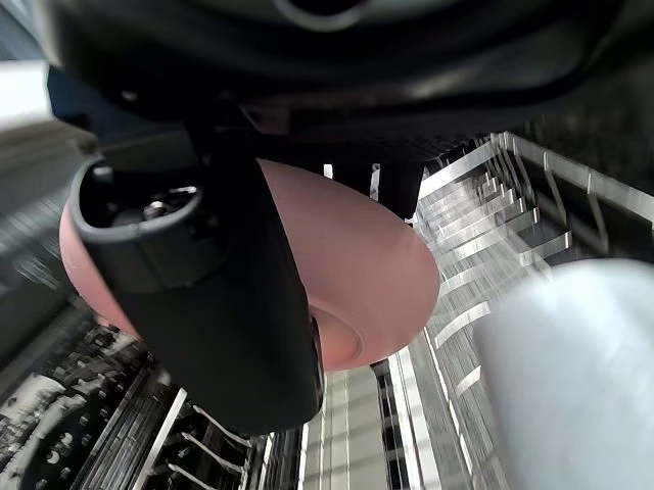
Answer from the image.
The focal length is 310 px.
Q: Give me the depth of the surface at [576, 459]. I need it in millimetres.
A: 115 mm
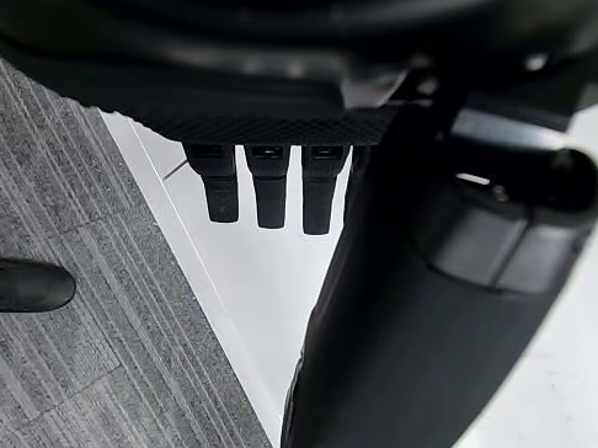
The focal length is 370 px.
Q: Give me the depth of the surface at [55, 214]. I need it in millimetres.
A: 532 mm
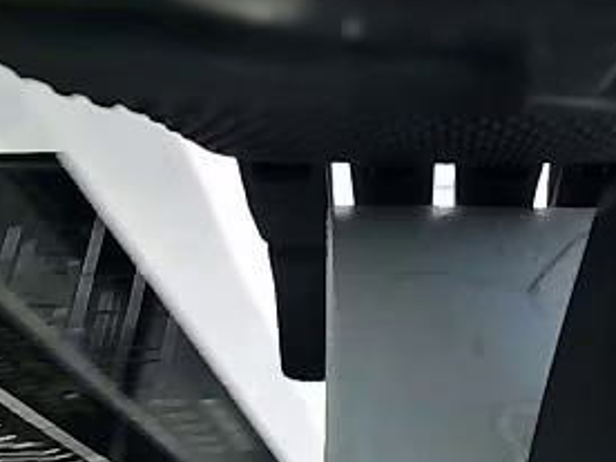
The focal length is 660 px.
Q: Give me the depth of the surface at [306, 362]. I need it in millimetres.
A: 148 mm
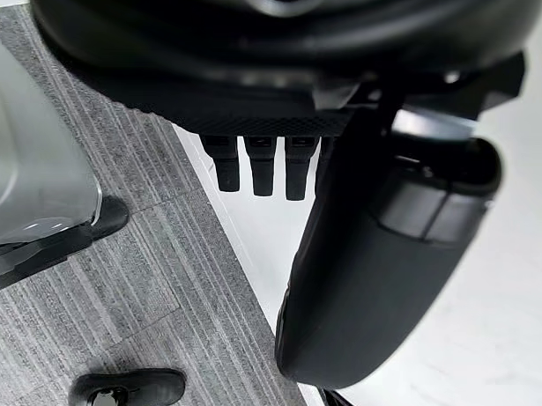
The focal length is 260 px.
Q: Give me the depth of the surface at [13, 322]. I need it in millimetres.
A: 456 mm
